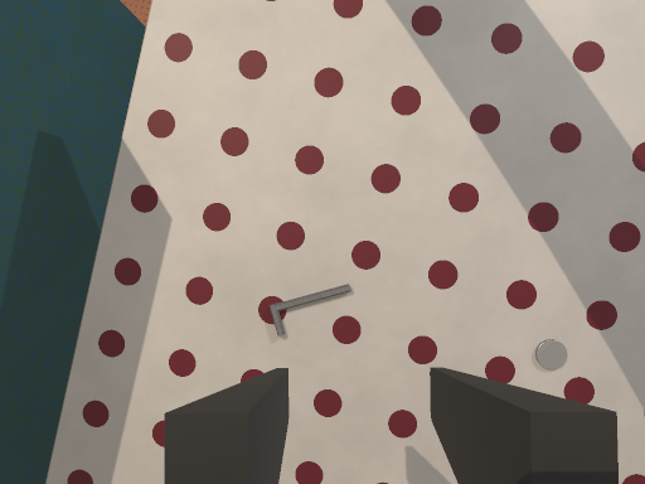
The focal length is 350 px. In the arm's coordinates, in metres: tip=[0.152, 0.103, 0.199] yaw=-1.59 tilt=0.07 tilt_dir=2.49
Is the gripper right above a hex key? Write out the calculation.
Hex key: at (302, 301)
Going straight down, the gripper lands at: (351, 317)
Offset right in the picture ≈ -0.031 m
Offset up in the picture ≈ 0.011 m
Picture right, in the arm's axes = (cos(yaw), sin(yaw)) = (cos(-1.59), sin(-1.59)) = (-0.019, -1.000)
Picture up, in the arm's axes = (-sin(yaw), cos(yaw)) = (1.000, -0.019)
Move = offset right × picture right + offset up × picture up = -0.031 × (-0.019, -1.000) + 0.011 × (1.000, -0.019) = (0.012, 0.031) m
Target = tip + move = (0.152, 0.103) + (0.012, 0.031) = (0.164, 0.134) m
Length of the move = √(0.012² + 0.031²) = 0.033 m
Lined up (within 0.02 m)? 0.033 ≥ 0.02, so no
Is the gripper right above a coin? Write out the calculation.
Coin: at (551, 354)
Going straight down, the gripper lands at: (351, 317)
Offset right in the picture ≈ 0.123 m
Offset up in the picture ≈ -0.023 m
Picture right, in the arm's axes = (cos(yaw), sin(yaw)) = (cos(-1.59), sin(-1.59)) = (-0.019, -1.000)
Picture up, in the arm's axes = (-sin(yaw), cos(yaw)) = (1.000, -0.019)
Move = offset right × picture right + offset up × picture up = 0.123 × (-0.019, -1.000) + (-0.023) × (1.000, -0.019) = (-0.025, -0.123) m
Target = tip + move = (0.152, 0.103) + (-0.025, -0.123) = (0.127, -0.020) m
Length of the move = √((-0.025)² + (-0.123)²) = 0.126 m
Lined up (within 0.02 m)? 0.126 ≥ 0.02, so no
